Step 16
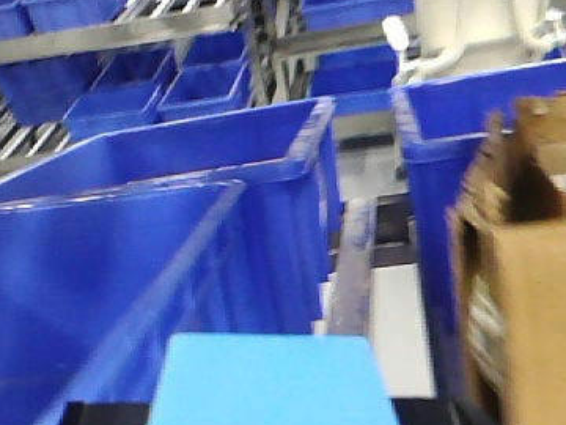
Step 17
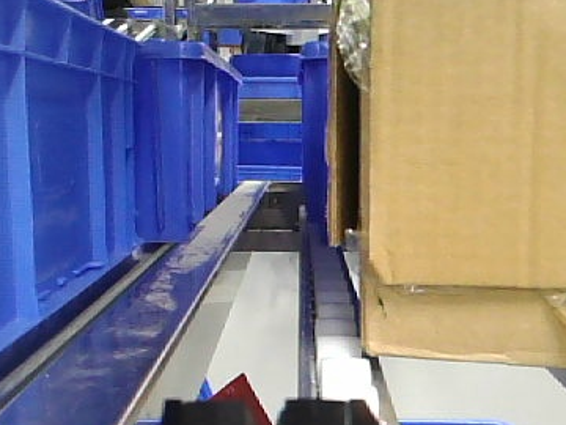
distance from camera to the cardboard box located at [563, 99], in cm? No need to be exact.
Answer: 33
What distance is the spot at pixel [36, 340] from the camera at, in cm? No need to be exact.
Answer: 37
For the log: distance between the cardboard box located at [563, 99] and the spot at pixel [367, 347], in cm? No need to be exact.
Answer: 14
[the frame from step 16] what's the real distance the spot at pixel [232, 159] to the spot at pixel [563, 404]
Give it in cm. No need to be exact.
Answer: 77
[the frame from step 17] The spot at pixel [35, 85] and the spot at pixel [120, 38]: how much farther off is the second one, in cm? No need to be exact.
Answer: 16
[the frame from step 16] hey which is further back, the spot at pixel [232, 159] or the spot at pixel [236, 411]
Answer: spot at pixel [232, 159]
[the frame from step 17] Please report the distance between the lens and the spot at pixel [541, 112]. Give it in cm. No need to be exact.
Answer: 33
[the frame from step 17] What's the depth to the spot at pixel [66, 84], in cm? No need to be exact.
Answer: 44
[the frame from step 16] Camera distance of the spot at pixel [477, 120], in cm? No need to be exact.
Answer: 97
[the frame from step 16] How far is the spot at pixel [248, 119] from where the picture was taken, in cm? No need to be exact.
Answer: 104
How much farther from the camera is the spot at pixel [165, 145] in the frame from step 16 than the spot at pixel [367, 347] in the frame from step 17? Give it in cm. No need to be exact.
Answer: 70
